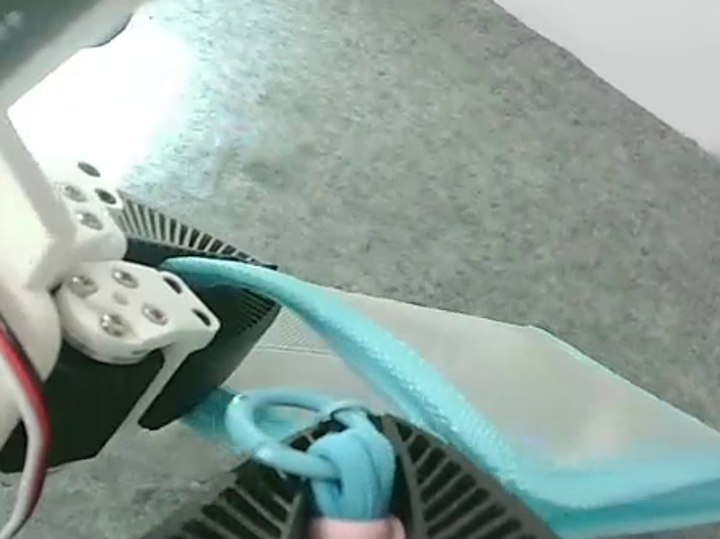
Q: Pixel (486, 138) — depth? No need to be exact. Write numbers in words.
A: Fifty-one centimetres.
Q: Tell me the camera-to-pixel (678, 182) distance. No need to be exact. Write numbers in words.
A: Fifty-one centimetres.
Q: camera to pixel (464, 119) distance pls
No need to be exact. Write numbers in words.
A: Fifty-two centimetres.
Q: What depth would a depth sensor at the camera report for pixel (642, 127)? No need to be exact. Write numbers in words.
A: Fifty-four centimetres.
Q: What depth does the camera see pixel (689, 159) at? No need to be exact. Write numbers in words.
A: Fifty-three centimetres.
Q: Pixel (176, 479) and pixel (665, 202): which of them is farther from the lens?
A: Pixel (665, 202).
